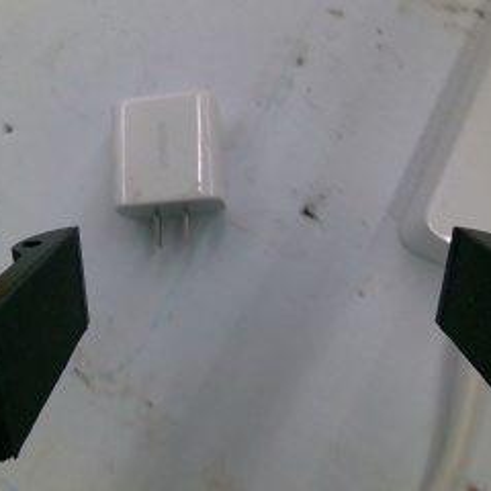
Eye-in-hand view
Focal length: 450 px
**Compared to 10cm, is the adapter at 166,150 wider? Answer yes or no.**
no

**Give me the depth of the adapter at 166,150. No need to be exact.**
19cm

